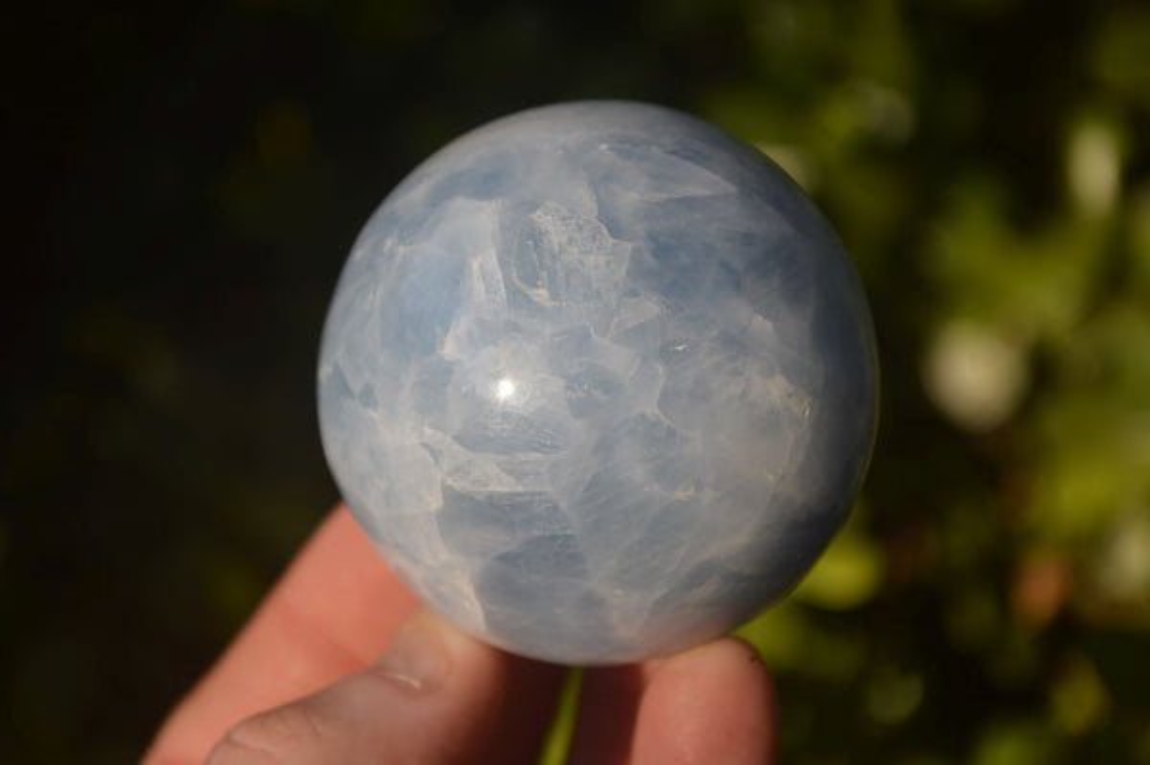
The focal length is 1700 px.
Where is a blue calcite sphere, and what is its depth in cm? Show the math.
Pixel: (598, 382)
Edge pixels: (522, 114), (675, 647)
Apparent size = √((675 - 522)² + (647 - 114)²) = 555 px
Real size ≈ 6.4 cm
Depth = focal length × real size / apparent size = 1700 × 6.4 / 555 = 19.6 cm
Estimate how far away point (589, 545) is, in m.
0.195
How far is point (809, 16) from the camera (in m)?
0.274
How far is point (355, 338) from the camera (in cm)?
20.4
